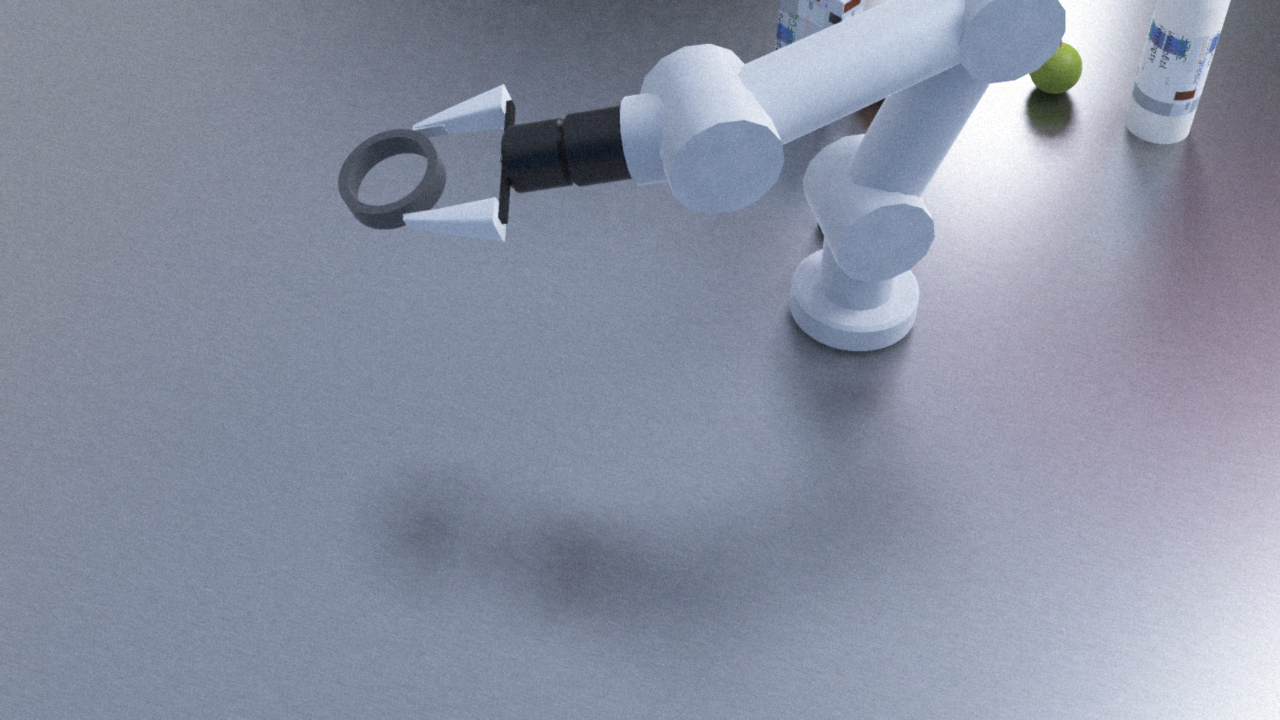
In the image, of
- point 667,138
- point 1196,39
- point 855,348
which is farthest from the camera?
point 1196,39

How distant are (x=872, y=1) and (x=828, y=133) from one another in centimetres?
28.4

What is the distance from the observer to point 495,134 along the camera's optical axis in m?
2.00

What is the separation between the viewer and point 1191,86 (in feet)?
6.43

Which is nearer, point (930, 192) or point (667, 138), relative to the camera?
point (667, 138)

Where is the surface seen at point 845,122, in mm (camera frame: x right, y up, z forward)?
(242, 279, 2033)

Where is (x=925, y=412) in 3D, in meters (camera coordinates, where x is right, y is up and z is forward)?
(0.282, -0.052, 1.709)

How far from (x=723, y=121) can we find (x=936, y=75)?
10.57 inches

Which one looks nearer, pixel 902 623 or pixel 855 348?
pixel 902 623

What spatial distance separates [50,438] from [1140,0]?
1.44 metres

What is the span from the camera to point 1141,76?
6.512 ft

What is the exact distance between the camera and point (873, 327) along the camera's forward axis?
68.64 inches

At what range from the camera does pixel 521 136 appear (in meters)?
1.50

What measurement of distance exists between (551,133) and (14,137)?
80.8cm

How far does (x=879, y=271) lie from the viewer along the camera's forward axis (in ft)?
5.58

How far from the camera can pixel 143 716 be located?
1.45 m

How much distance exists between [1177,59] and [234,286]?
3.499ft

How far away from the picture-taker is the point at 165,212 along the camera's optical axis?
1894 millimetres

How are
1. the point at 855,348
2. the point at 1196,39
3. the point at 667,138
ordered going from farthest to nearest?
1. the point at 1196,39
2. the point at 855,348
3. the point at 667,138

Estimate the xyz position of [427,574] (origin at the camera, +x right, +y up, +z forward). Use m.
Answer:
(-0.191, -0.193, 1.556)

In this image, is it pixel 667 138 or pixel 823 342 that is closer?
pixel 667 138

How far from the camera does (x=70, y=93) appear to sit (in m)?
2.04

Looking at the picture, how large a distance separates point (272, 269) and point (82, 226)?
0.22 meters
